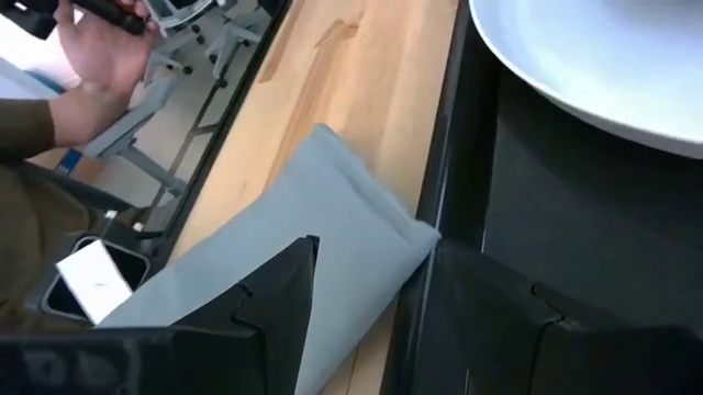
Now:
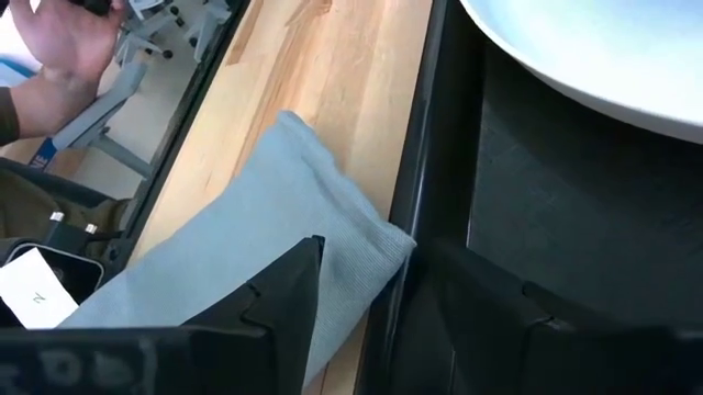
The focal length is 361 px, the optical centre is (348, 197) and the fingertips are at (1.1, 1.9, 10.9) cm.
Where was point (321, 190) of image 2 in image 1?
[355, 191]
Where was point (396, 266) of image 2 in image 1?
[423, 255]
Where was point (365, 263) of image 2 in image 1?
[393, 254]
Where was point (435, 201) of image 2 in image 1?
[457, 202]
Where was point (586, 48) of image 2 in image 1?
[591, 75]
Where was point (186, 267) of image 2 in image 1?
[226, 262]
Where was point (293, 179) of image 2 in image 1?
[328, 183]
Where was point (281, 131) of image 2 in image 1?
[315, 141]
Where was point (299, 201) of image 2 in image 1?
[335, 201]
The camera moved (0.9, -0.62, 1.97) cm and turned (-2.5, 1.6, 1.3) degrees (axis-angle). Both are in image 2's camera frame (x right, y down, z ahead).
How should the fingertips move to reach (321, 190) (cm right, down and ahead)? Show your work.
Same point in image 1: (355, 191)
Lens distortion: small
With the camera's turn undone = (355, 191) rotated by (2.5, -1.6, -1.3) degrees = (345, 175)
Parallax in x = 345 - 321 = 24 px
Pixels from centre = 345 - 348 = -3 px
Depth = (focal length * move right - pixels from centre * move ahead) / parallax = (361 * 0.9 - (-3) * 1.97) / 24 = (324.9 - (-5.91)) / 24 = 330.81 / 24 = 13.8 cm
Right of the camera = (x - centre x) * depth / focal length = (321 - 348) * 13.8 / 361 = -1.0 cm
Down from the camera = (y - centre y) * depth / focal length = (190 - 197) * 13.8 / 361 = -0.3 cm
From the fingertips = (right, down, depth) - fingertips = (-1.0, -0.3, 13.8) - (1.1, 1.9, 10.9) = (-2.1, -2.2, 2.9) cm
Would the fingertips close on that exact spot? no
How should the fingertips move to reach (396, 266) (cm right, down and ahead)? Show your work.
Same point in image 1: (423, 255)
Lens distortion: small
With the camera's turn undone = (423, 255) rotated by (2.5, -1.6, -1.3) degrees = (413, 237)
Parallax in y = 237 - 266 = -29 px
Pixels from centre = 237 - 197 = 40 px
Depth = (focal length * move down - pixels from centre * move ahead) / parallax = (361 * (-0.62) - 40 * 1.97) / (-29) = (-223.82 - 78.8) / (-29) = -302.62 / (-29) = 10.4 cm
Right of the camera = (x - centre x) * depth / focal length = (396 - 348) * 10.4 / 361 = 1.4 cm
Down from the camera = (y - centre y) * depth / focal length = (266 - 197) * 10.4 / 361 = 2.0 cm
From the fingertips = (right, down, depth) - fingertips = (1.4, 2.0, 10.4) - (1.1, 1.9, 10.9) = (0.3, 0.1, -0.5) cm
Would the fingertips close on that exact spot? yes
